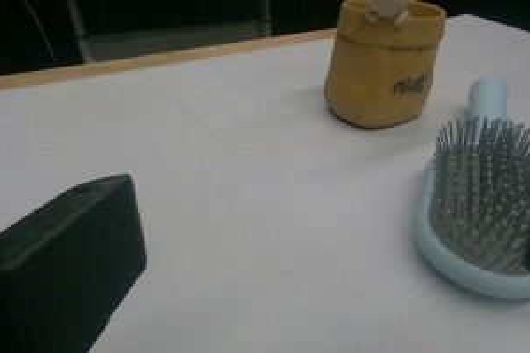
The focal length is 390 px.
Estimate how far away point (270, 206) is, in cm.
21.3
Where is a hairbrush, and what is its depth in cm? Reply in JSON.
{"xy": [481, 204], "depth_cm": 16.5}
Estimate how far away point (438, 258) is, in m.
0.167
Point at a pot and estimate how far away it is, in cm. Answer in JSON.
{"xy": [383, 61], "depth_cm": 26.0}
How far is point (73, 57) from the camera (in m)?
1.379
